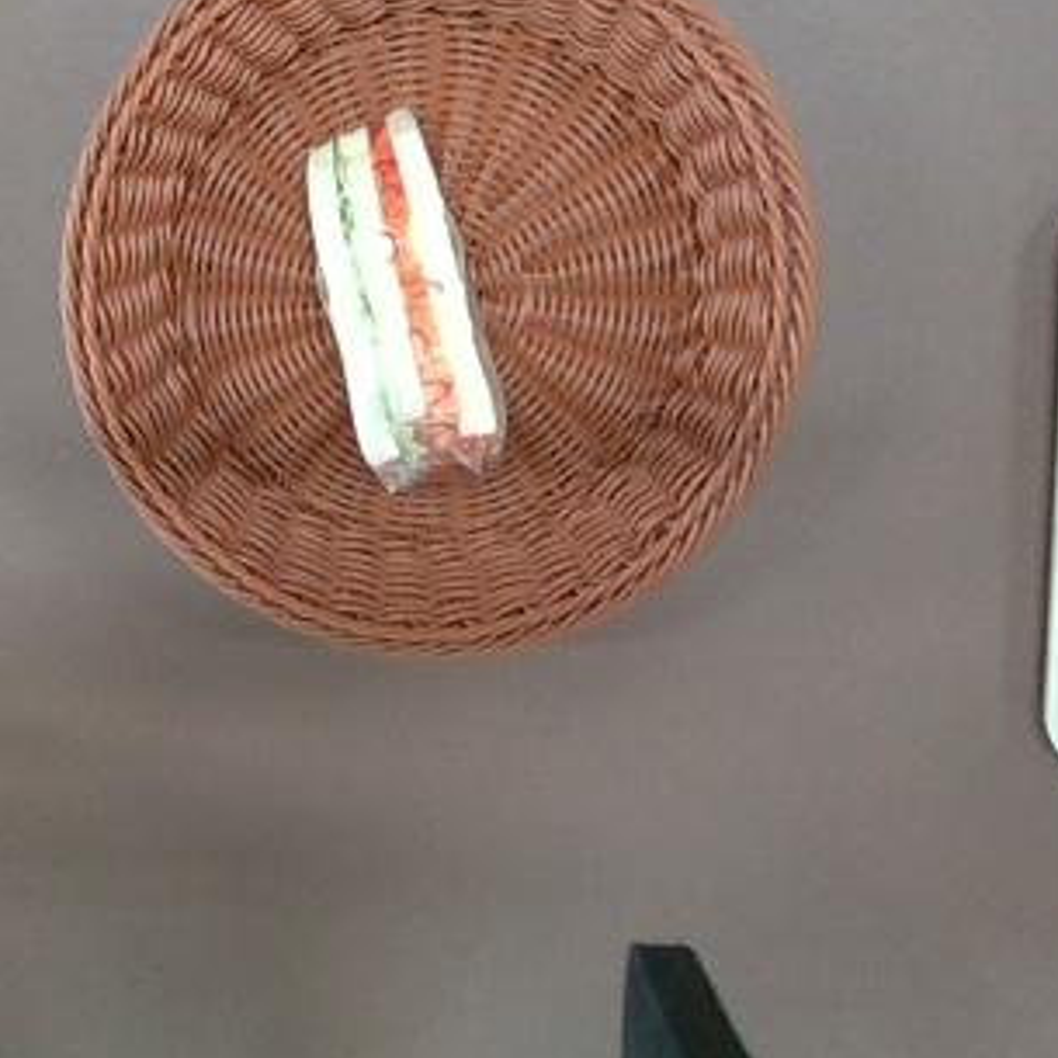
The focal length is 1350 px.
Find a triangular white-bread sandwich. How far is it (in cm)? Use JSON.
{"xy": [386, 241], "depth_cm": 49.6}
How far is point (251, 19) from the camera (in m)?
0.52
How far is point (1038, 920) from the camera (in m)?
0.63
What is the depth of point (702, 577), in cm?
60.1
